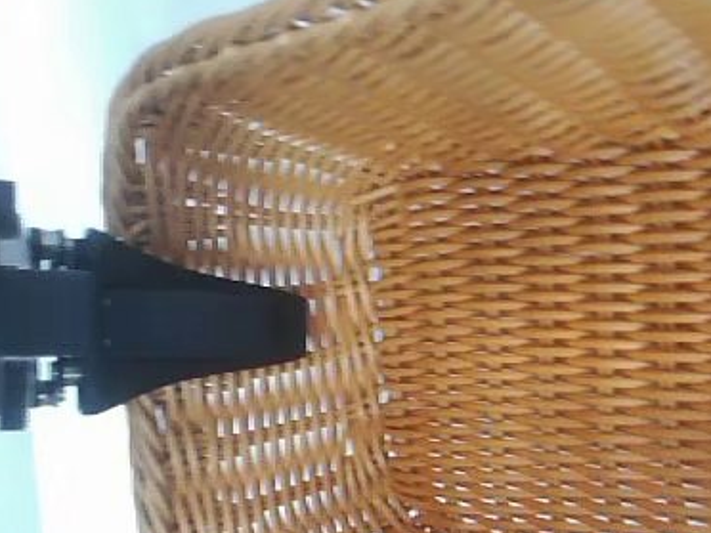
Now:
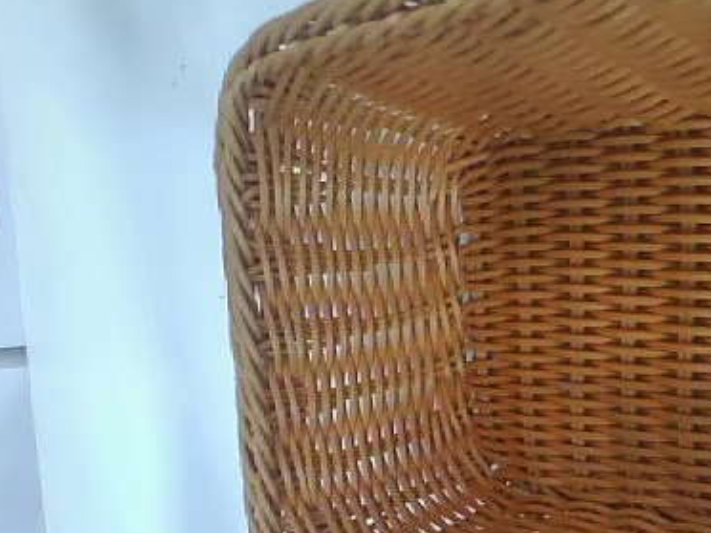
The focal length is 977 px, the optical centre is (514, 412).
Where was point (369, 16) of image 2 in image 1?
[258, 37]
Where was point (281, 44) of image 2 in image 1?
[167, 70]
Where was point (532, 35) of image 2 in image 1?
[430, 57]
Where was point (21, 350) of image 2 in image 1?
out of view
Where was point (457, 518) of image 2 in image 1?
out of view
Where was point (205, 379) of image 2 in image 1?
hidden
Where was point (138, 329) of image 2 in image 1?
hidden
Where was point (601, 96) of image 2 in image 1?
[508, 123]
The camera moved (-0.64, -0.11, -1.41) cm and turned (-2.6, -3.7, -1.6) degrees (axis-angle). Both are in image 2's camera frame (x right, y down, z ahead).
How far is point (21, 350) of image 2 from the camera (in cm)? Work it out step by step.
Match in image 1: out of view, so can't triangulate
Estimated depth: about 74.0 cm
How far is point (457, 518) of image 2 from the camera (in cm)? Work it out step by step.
Match in image 1: out of view, so can't triangulate
Estimated depth: about 33.1 cm
